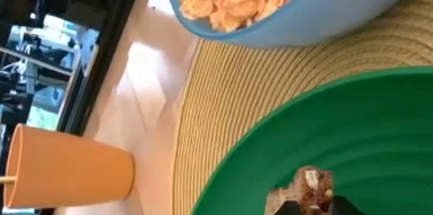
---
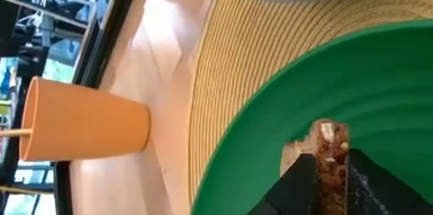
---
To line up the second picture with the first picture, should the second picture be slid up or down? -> Down.
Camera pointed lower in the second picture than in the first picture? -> Yes.
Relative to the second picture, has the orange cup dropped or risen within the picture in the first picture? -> Dropped.
